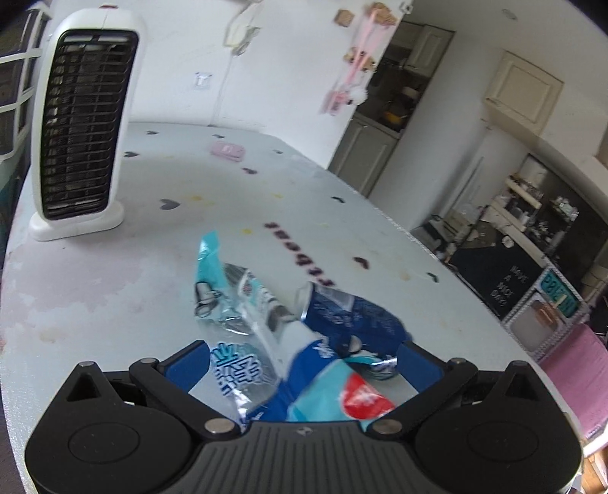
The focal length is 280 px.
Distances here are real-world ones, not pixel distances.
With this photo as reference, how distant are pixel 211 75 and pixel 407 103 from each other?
193.3 centimetres

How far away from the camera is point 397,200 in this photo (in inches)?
81.96

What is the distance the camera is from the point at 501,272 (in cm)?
163.9

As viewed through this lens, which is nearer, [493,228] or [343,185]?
[343,185]

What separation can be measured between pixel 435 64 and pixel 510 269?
1.66 meters

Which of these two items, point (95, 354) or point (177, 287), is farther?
point (177, 287)

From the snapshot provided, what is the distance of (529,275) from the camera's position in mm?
1469

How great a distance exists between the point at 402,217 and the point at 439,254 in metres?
0.40

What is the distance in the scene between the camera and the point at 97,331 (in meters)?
0.14

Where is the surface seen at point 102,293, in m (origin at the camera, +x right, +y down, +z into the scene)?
(-0.138, 0.011, 0.160)

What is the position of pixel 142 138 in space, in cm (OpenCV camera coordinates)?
(-26.7, -23.2, 37.8)

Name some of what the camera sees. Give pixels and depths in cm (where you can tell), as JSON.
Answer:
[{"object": "white fan heater", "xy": [82, 125], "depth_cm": 16.2}, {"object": "pale table", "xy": [114, 266], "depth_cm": 18.2}, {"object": "dented dark-blue can", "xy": [350, 319]}]

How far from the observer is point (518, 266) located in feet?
5.03

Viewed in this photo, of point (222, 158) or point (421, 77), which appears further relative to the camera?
point (421, 77)

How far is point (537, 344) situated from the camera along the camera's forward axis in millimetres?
1404

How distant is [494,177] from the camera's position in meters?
1.84

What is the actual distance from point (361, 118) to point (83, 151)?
2464 millimetres

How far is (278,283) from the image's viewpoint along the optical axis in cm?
24.9
